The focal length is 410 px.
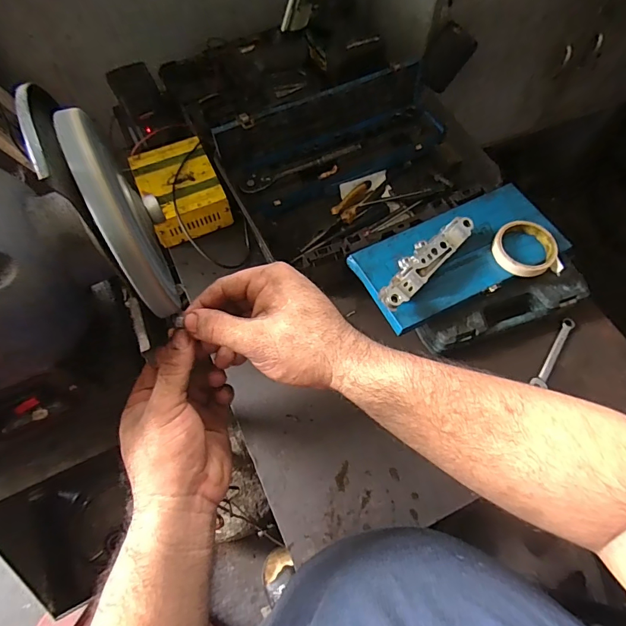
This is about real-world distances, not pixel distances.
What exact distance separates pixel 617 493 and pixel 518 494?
0.176 ft

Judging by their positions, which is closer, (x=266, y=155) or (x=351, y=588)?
(x=351, y=588)

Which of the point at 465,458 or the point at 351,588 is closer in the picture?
the point at 465,458

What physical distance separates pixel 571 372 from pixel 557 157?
4.396 feet

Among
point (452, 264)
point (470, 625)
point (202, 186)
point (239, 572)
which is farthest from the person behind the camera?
point (239, 572)

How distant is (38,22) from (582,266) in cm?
209.0

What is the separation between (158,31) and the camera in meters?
0.930

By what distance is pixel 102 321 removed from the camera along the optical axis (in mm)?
306

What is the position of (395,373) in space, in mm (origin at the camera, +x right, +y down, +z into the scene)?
(53, 38, 261)

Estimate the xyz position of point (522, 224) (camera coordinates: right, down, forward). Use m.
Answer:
(0.330, -0.140, 0.647)

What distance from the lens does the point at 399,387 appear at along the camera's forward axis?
259 millimetres

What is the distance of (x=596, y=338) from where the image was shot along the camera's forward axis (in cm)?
67.1

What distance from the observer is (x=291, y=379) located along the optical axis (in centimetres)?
26.4

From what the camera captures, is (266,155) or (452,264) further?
(266,155)

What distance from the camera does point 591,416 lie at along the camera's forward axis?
260mm

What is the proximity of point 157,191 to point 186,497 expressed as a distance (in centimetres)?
59.8

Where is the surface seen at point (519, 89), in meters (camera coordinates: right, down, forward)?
(0.538, -0.584, 1.072)

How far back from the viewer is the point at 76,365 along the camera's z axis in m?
0.305

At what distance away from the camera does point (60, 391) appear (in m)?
0.318

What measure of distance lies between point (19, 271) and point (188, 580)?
0.212 meters

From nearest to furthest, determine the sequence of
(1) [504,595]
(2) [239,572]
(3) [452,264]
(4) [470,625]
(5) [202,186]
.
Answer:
1. (4) [470,625]
2. (1) [504,595]
3. (3) [452,264]
4. (5) [202,186]
5. (2) [239,572]

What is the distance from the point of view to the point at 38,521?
1.132ft

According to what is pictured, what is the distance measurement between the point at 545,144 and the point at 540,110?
0.553m
